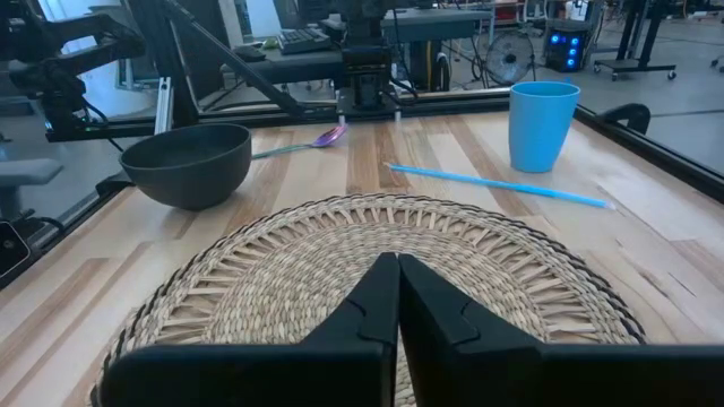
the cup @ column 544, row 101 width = 7.0 centimeters
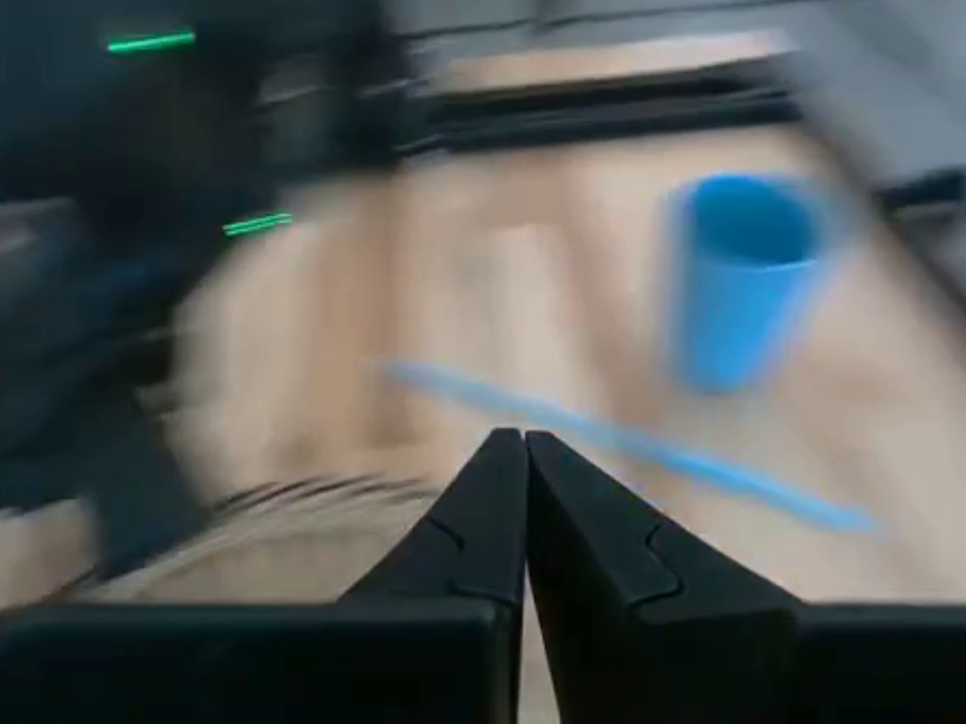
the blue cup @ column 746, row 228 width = 6.3 centimeters
